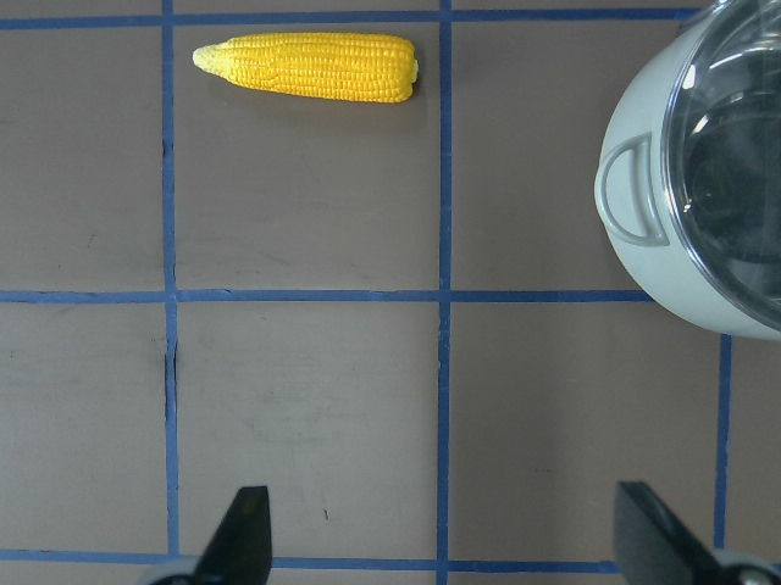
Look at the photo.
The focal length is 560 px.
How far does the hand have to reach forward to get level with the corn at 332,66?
30.1 centimeters
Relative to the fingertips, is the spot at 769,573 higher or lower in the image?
Lower
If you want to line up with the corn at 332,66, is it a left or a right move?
Left
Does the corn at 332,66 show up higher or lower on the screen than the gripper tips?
Higher
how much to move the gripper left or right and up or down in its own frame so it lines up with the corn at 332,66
6.0 centimeters left / 20.5 centimeters up
